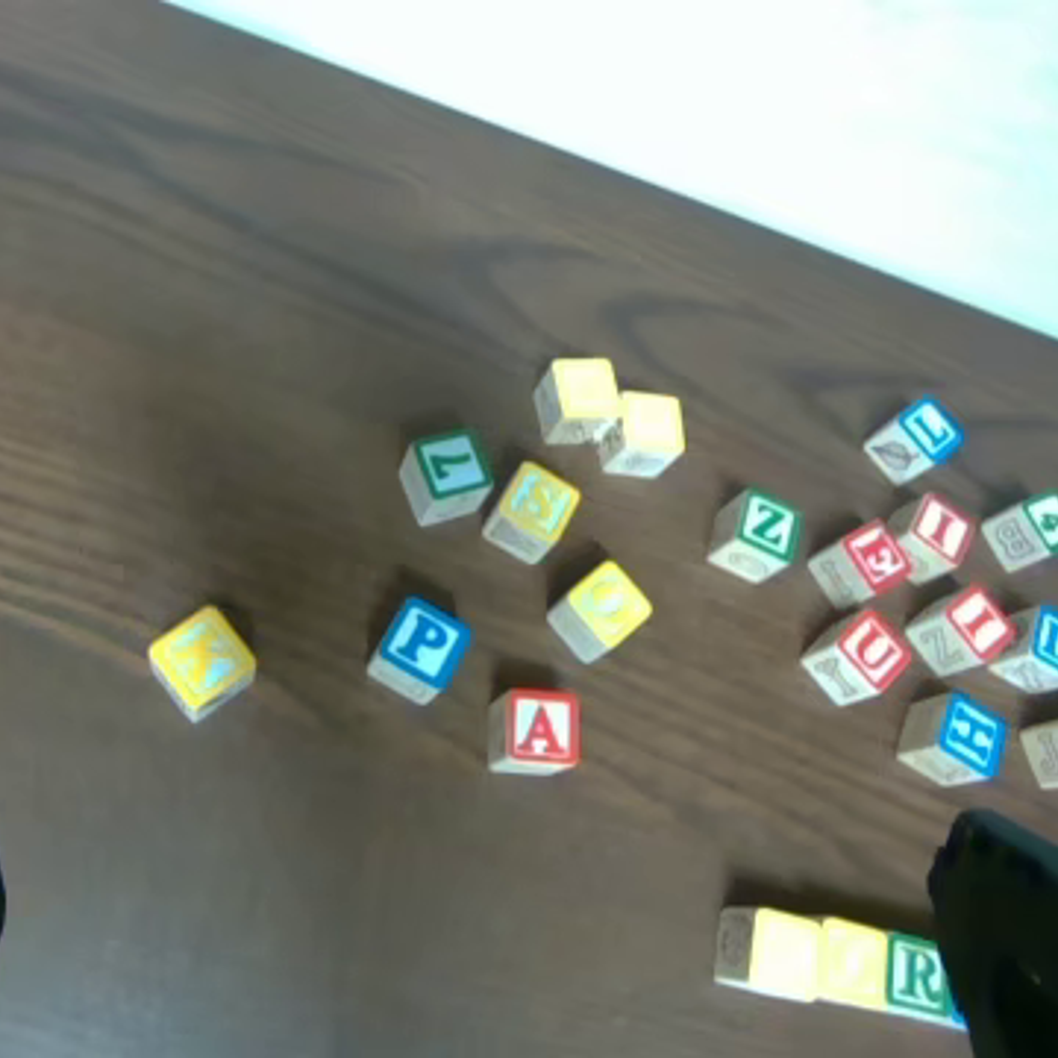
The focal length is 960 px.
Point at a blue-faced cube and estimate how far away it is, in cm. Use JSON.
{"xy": [415, 659], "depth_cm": 38.3}
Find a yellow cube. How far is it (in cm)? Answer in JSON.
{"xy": [201, 659], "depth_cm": 36.3}
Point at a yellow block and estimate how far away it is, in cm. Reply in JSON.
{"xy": [853, 959], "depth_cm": 38.2}
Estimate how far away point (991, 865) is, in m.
0.09
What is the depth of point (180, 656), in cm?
36.1
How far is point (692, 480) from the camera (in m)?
0.48
